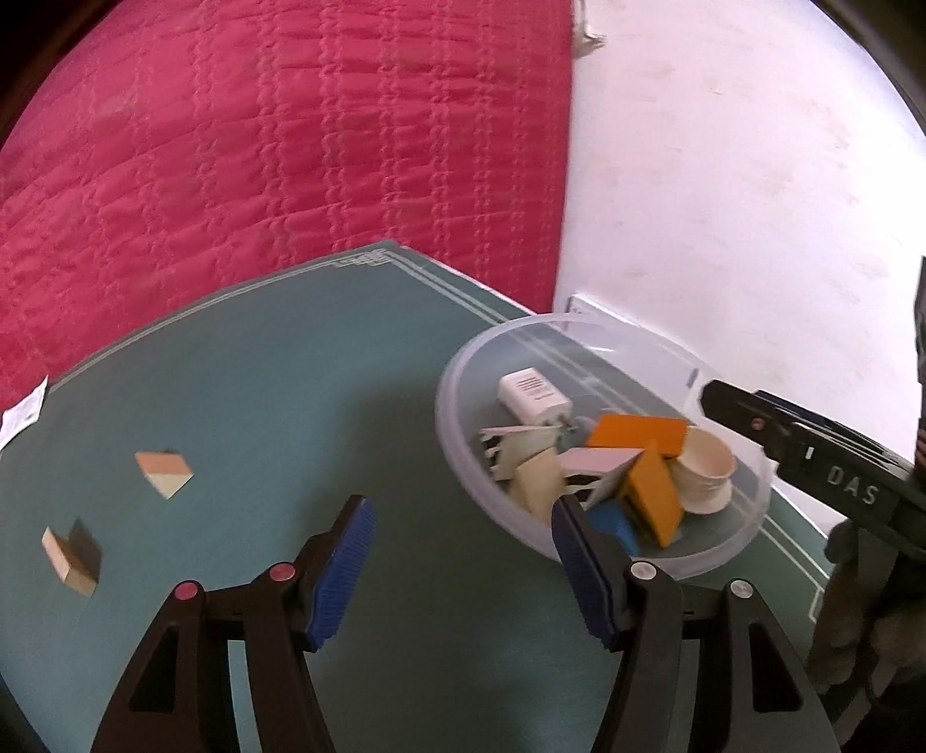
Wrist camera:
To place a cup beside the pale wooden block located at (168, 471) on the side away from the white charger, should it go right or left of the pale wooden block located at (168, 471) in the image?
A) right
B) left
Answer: B) left
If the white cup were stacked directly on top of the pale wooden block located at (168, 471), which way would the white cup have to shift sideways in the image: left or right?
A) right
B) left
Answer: B) left
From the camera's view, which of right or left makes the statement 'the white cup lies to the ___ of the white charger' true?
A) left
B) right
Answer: B) right
